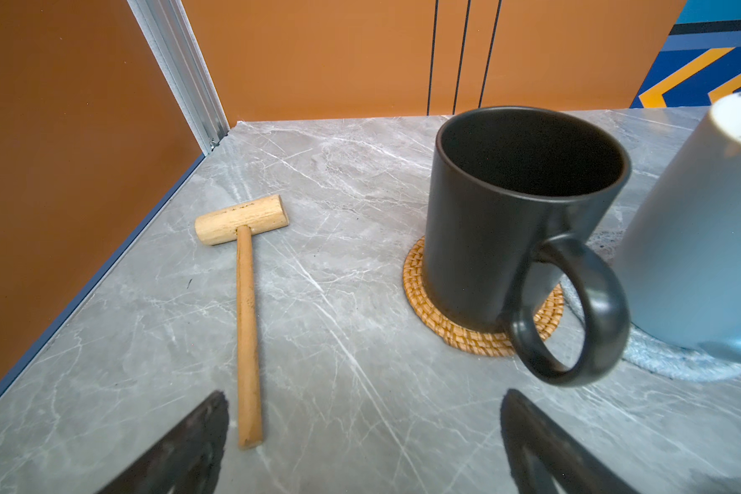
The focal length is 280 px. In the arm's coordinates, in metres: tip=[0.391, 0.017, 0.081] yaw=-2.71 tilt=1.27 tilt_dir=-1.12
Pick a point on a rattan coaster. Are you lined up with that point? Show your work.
Rattan coaster: pixel (485, 344)
Going straight down, the gripper lands at: (370, 459)
Offset right in the image ≈ 0.071 m
Offset up in the image ≈ 0.052 m
Image right, in the arm's axes = (cos(yaw), sin(yaw)) = (cos(-2.71), sin(-2.71)) = (-0.908, -0.418)
Image up, in the arm's axes = (-sin(yaw), cos(yaw)) = (0.418, -0.908)
Move = offset right × image right + offset up × image up = 0.071 × (-0.908, -0.418) + 0.052 × (0.418, -0.908) = (-0.043, -0.077) m
Goal = tip + move = (0.391, 0.017) + (-0.043, -0.077) = (0.348, -0.060) m
Length of the move = √((-0.043)² + (-0.077)²) = 0.088 m
Lined up (within 0.02 m)? 0.088 ≥ 0.02, so no
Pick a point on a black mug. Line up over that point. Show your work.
Black mug: pixel (530, 173)
Going straight down, the gripper lands at: (370, 459)
Offset right in the image ≈ 0.103 m
Offset up in the image ≈ 0.120 m
Image right, in the arm's axes = (cos(yaw), sin(yaw)) = (cos(-2.71), sin(-2.71)) = (-0.908, -0.418)
Image up, in the arm's axes = (-sin(yaw), cos(yaw)) = (0.418, -0.908)
Move = offset right × image right + offset up × image up = 0.103 × (-0.908, -0.418) + 0.120 × (0.418, -0.908) = (-0.043, -0.152) m
Goal = tip + move = (0.391, 0.017) + (-0.043, -0.152) = (0.348, -0.135) m
Length of the move = √((-0.043)² + (-0.152)²) = 0.158 m
Already lined up (within 0.02 m)? 0.158 ≥ 0.02, so no
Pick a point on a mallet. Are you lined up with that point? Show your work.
Mallet: pixel (237, 222)
Going straight down, the gripper lands at: (370, 459)
Offset right in the image ≈ -0.110 m
Offset up in the image ≈ 0.154 m
Image right, in the arm's axes = (cos(yaw), sin(yaw)) = (cos(-2.71), sin(-2.71)) = (-0.908, -0.418)
Image up, in the arm's axes = (-sin(yaw), cos(yaw)) = (0.418, -0.908)
Move = offset right × image right + offset up × image up = -0.110 × (-0.908, -0.418) + 0.154 × (0.418, -0.908) = (0.164, -0.094) m
Goal = tip + move = (0.391, 0.017) + (0.164, -0.094) = (0.555, -0.077) m
Length of the move = √(0.164² + (-0.094)²) = 0.189 m
Lined up (within 0.02 m)? 0.189 ≥ 0.02, so no
